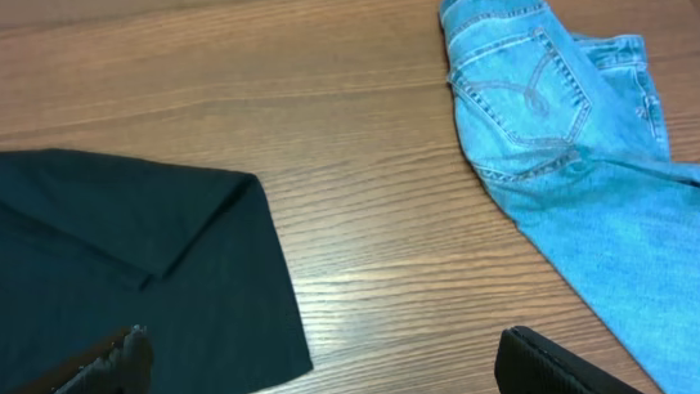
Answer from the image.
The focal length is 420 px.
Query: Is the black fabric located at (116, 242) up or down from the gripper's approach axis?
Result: down
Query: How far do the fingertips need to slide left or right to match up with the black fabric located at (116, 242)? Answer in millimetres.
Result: left by 212 millimetres
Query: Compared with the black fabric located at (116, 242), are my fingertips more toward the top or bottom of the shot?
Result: bottom
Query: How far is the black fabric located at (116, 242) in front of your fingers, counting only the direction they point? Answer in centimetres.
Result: ~29 centimetres
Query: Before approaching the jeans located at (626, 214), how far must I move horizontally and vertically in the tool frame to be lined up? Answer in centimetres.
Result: right by 30 centimetres and down by 11 centimetres
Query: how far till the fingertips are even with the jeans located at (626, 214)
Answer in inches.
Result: ~12 inches
